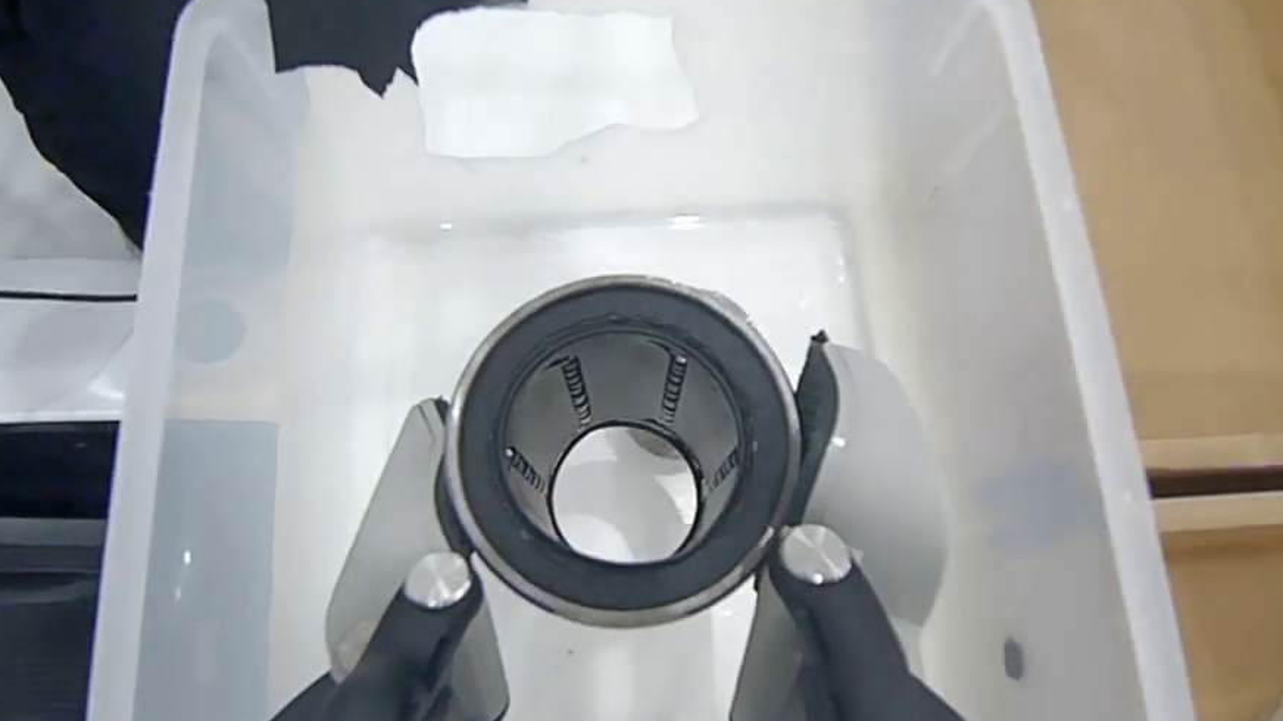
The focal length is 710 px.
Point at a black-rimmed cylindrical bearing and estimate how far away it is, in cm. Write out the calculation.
Pixel: (623, 309)
Opposite edges: (447, 442), (797, 461)
Apparent size = √((797 − 447)² + (461 − 442)²) = 351 px
Real size ≈ 5.1 cm
Distance from the camera = focal length × real size / apparent size = 710 × 5.1 / 351 = 10.3 cm
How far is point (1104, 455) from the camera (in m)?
0.132
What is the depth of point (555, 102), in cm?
19.4
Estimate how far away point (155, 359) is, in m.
0.135
